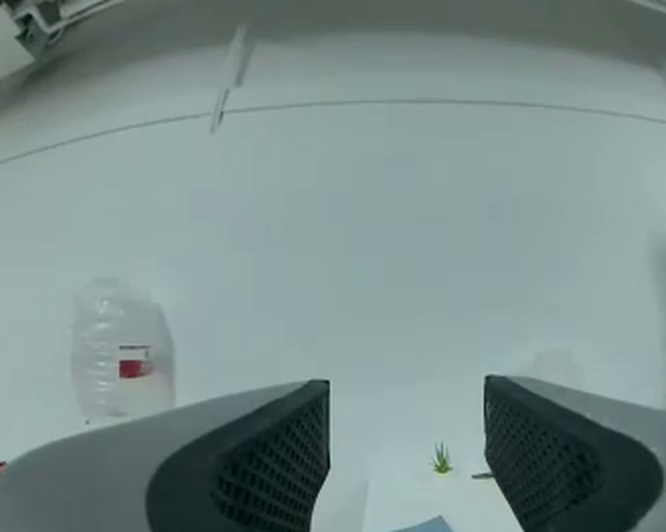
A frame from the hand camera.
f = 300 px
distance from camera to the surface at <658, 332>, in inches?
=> 31.2 in.
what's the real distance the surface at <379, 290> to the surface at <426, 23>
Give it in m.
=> 1.494 m.
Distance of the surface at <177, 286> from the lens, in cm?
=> 119.0 cm.
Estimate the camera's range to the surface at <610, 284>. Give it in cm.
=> 87.8 cm.
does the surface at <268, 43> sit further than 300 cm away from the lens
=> No.
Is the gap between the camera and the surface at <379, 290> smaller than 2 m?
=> Yes.
